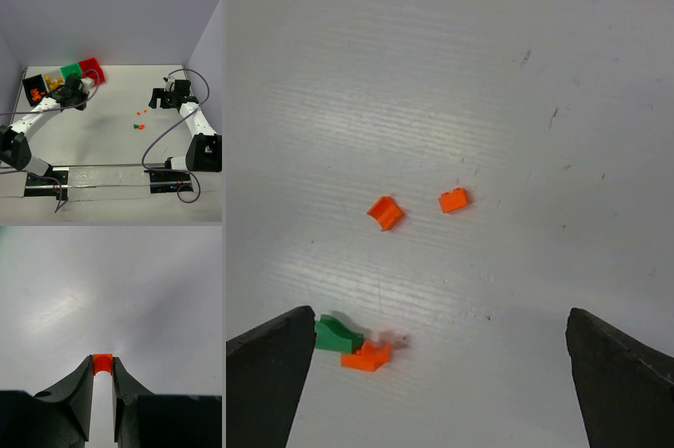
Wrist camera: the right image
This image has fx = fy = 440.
[request] State the lateral offset of the green lego seen at (338, 335) with respect to the gripper tips. (in centimeters)
[reply] left 7.1
[request] Tell me how much farther the gripper must advance to line up with the green lego seen at (338, 335). (in centimeters)
[reply] 6.5
